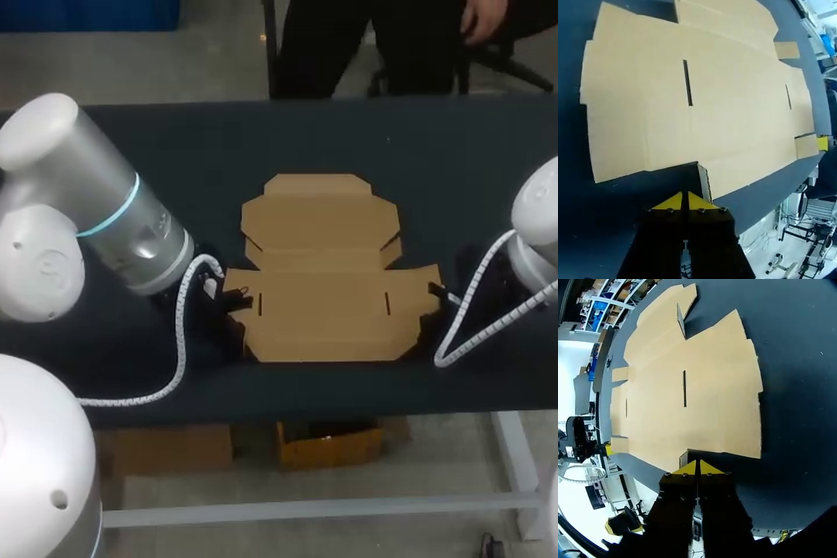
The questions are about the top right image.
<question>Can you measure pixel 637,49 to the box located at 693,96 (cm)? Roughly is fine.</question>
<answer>Estimated: 6 cm.</answer>
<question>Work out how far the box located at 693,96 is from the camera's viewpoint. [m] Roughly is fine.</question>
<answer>Its depth is about 0.13 m.</answer>
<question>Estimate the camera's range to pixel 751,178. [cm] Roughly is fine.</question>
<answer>Roughly 17 cm.</answer>
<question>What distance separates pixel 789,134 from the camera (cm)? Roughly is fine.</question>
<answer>That's 22 cm.</answer>
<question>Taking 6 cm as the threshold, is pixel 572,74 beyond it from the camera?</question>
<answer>yes</answer>
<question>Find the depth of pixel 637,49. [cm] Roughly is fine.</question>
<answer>I'd estimate 11 cm.</answer>
